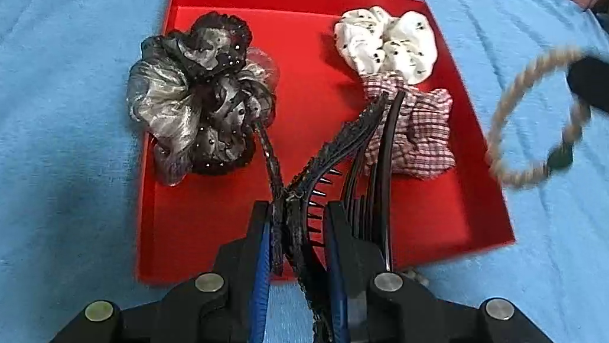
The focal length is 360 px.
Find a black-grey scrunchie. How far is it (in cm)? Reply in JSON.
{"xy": [199, 102], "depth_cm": 20.8}
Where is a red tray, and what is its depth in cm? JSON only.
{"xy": [196, 238], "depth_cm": 20.2}
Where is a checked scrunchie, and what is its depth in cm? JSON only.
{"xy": [415, 132], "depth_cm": 24.7}
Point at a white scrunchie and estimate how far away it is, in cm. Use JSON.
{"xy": [388, 43], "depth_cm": 27.4}
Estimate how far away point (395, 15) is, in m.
0.328
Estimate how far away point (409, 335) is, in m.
0.061
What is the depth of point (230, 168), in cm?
22.0
